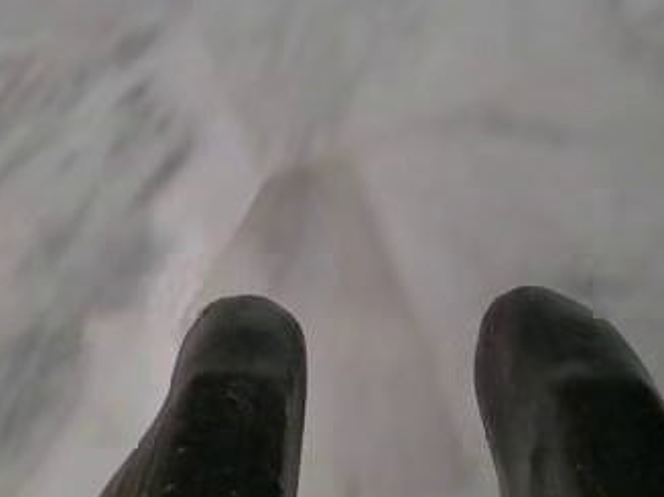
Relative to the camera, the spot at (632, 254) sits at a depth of 79.5 cm.
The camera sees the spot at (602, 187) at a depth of 81.1 cm.
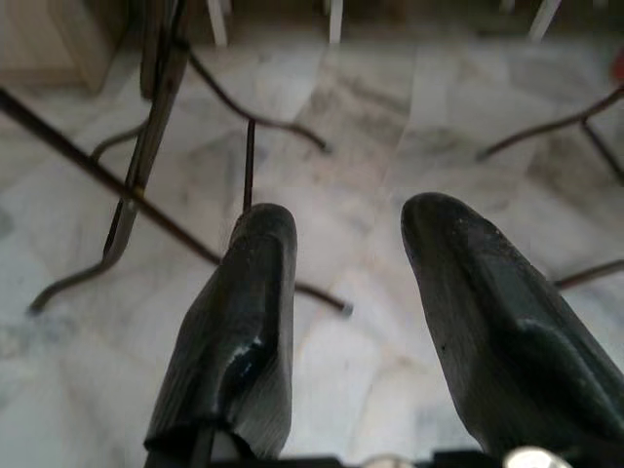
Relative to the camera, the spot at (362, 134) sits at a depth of 112.8 cm.
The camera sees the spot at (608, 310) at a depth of 82.1 cm.
